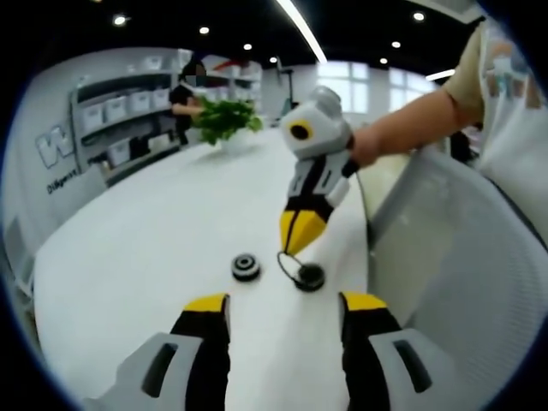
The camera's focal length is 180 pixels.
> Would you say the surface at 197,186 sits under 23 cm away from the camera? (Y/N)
N
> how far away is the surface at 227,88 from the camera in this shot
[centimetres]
approx. 282.0 cm
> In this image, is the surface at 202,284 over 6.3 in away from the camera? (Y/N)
Y
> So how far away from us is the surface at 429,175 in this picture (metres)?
approx. 0.216 m
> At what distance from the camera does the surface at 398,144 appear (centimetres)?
approx. 23.4 cm
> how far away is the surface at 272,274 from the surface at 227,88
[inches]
approx. 144.6 in
